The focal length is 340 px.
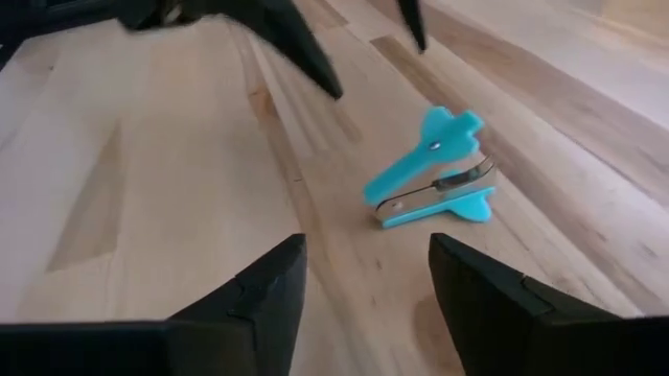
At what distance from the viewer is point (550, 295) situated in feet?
0.22

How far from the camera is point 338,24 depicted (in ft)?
0.99

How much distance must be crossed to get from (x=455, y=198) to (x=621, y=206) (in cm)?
6.9

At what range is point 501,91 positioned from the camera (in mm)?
205

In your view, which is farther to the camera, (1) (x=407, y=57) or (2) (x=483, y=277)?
(1) (x=407, y=57)

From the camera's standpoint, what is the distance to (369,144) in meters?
0.19

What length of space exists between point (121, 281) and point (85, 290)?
0.02 meters

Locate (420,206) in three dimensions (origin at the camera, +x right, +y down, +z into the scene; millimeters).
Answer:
(34, 8, 145)

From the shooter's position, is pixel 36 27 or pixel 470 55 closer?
pixel 470 55

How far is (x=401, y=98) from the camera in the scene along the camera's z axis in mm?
212

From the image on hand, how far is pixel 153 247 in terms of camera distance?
0.514ft

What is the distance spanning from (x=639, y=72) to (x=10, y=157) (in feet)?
1.32

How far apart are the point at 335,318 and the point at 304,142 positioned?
0.10 meters

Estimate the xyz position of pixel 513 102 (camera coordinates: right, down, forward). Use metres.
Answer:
(0.100, -0.049, 0.195)

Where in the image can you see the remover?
(431, 171)

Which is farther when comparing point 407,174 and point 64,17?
point 64,17

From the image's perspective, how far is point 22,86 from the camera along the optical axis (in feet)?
0.97

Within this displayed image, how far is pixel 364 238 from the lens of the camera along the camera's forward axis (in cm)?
14.5
